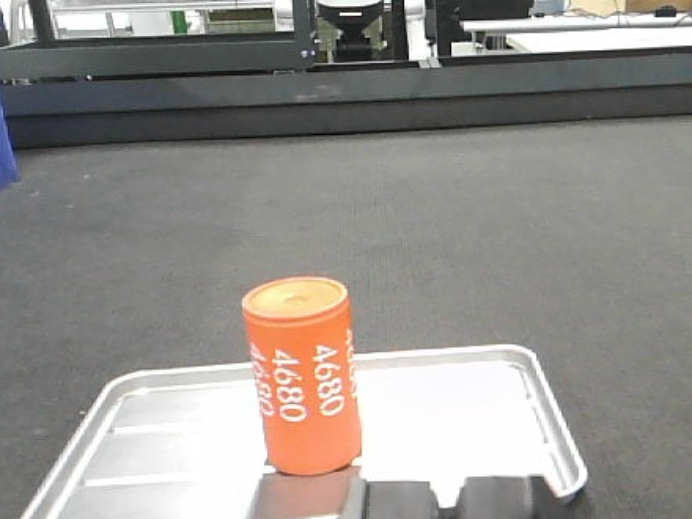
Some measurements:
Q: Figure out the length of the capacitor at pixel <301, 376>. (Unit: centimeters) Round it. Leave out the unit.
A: 9
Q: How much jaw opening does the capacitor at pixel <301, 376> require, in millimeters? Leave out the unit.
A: 44
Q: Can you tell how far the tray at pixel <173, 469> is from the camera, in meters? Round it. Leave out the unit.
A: 0.36
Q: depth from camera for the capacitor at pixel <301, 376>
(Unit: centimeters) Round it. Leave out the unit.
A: 34
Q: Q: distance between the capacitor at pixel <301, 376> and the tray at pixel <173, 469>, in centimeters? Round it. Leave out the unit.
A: 8
